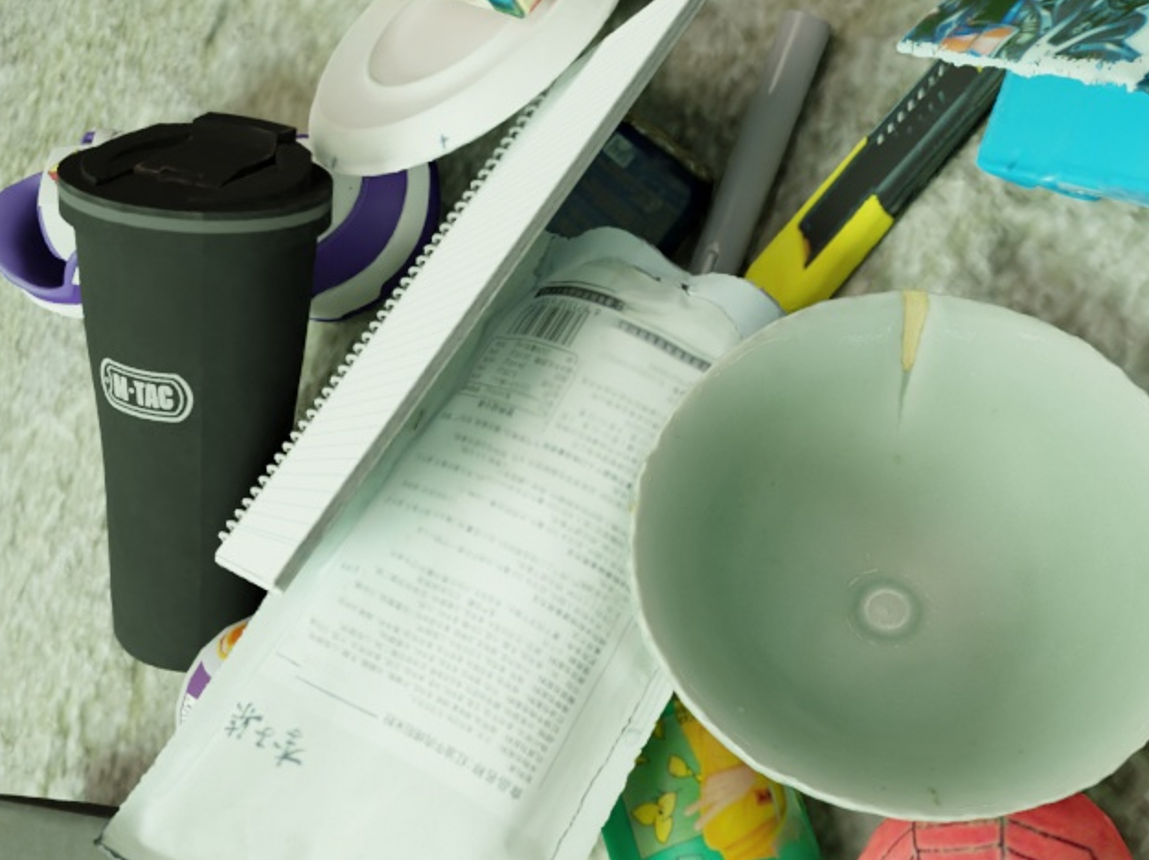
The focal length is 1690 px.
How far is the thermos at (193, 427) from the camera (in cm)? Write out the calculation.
Edge pixels: (119, 134), (186, 664)
Physical size across the view ≈ 22.2 cm
Apparent size = sqrt((186 - 119)^2 + (664 - 134)^2) = 534 px
Distance = focal length * physical size / apparent size = 1690 * 22.2 / 534 = 70.3 cm
